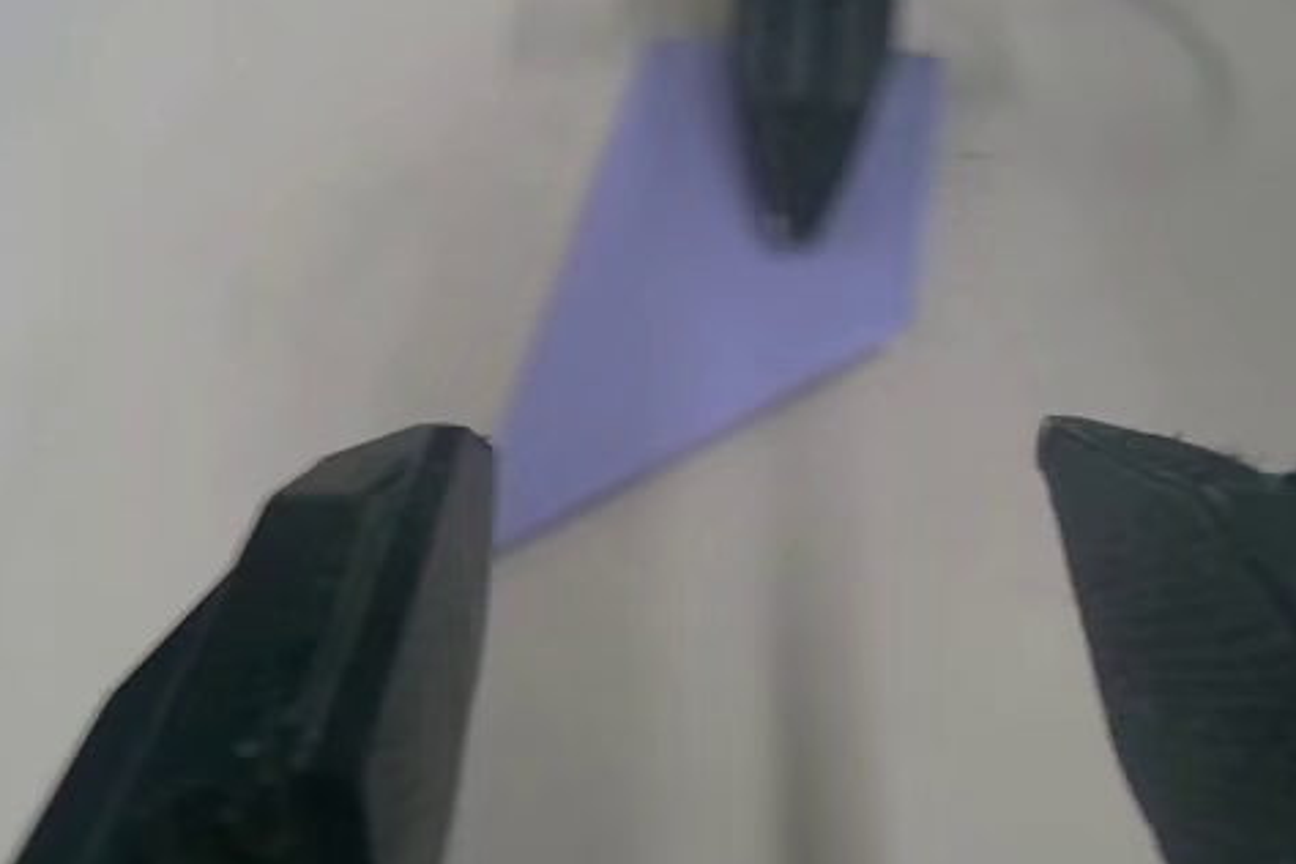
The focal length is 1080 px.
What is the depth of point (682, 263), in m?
0.232
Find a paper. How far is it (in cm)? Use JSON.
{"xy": [709, 296], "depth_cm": 22.7}
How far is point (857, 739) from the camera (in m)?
0.179
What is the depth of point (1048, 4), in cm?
27.5
